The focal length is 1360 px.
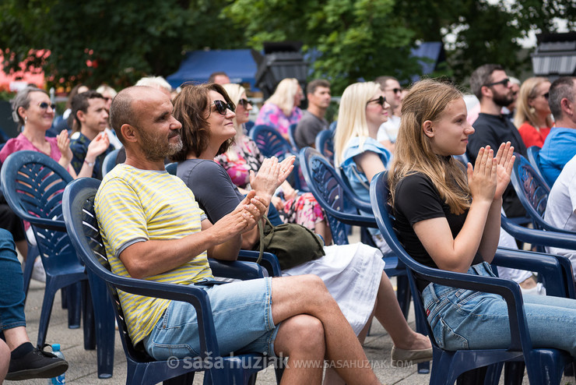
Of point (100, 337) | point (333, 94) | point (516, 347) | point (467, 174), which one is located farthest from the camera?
point (333, 94)

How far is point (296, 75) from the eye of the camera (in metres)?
22.1

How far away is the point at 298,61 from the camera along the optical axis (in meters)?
22.2

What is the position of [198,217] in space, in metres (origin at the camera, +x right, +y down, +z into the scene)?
(-0.36, 0.10, 5.38)

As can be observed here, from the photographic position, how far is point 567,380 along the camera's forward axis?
696 cm

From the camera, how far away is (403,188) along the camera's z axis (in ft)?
17.1

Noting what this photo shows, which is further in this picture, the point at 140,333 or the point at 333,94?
the point at 333,94

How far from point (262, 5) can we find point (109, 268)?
28351 mm

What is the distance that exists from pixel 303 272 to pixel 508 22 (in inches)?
1200

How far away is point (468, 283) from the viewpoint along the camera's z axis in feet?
15.7

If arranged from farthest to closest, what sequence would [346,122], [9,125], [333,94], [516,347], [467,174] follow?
[333,94] > [9,125] > [346,122] > [467,174] > [516,347]

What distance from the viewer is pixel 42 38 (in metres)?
42.7

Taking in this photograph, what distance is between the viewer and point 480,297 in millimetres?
5023

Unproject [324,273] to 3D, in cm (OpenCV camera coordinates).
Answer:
(18, 39, 662)

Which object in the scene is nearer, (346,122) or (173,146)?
(173,146)

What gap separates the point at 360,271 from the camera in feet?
21.8

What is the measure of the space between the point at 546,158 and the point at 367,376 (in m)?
4.09

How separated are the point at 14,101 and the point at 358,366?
7.21 metres

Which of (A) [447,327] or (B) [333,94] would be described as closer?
(A) [447,327]

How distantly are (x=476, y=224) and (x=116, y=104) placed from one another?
4.91 feet

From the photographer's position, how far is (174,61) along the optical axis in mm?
46281

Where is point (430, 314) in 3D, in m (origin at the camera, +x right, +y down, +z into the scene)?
(0.54, 0.47, 5.20)

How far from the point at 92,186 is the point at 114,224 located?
67 cm
